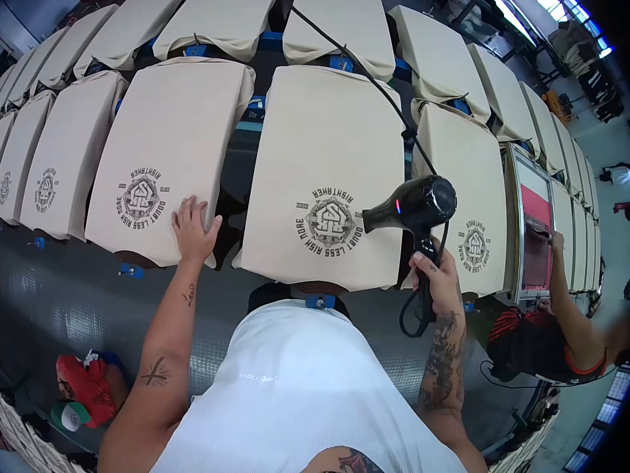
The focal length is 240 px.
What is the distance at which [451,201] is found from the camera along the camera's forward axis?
329 mm

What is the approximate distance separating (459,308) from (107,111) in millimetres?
1109

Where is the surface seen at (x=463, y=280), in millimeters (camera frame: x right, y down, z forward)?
(479, 138, 659)

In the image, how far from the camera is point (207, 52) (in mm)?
585

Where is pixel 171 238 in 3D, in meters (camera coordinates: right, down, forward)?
(-0.356, 0.005, 0.528)

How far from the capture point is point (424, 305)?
38.4 cm

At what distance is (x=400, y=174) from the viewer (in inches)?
24.66

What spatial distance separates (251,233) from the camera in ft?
1.833

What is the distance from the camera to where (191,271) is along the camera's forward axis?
0.455m

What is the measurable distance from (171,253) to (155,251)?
0.045 meters

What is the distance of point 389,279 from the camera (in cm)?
62.2

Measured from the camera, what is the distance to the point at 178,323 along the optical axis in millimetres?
362

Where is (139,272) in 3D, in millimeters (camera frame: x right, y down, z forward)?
(-462, 96, 512)

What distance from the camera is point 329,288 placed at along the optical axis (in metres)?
0.603

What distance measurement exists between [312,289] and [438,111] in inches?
28.88
